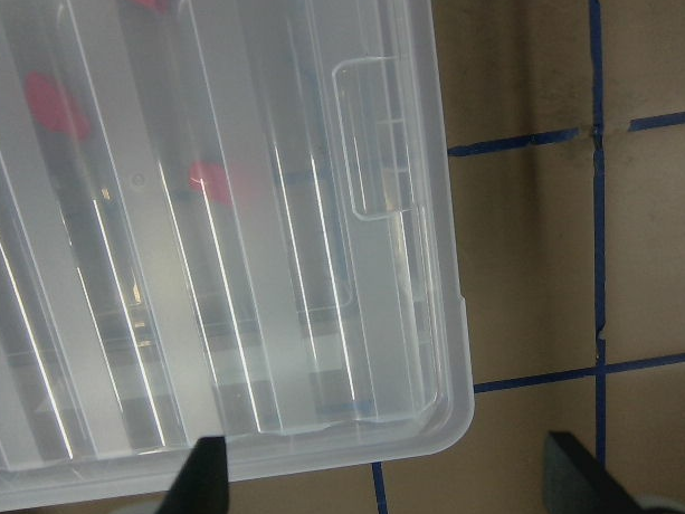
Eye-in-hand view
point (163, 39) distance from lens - 344 mm
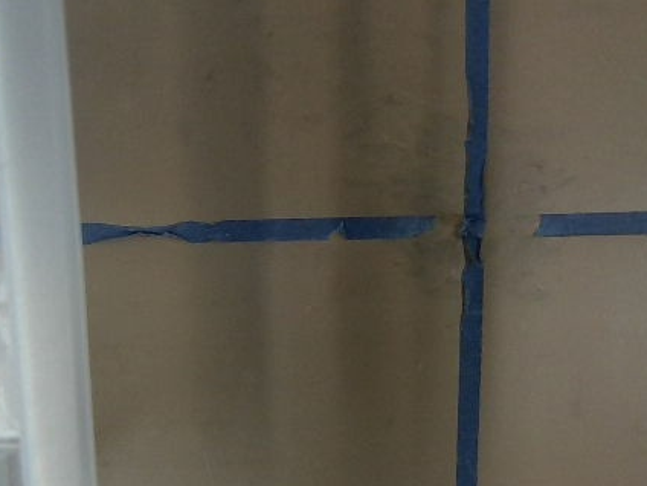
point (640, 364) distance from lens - 327 mm
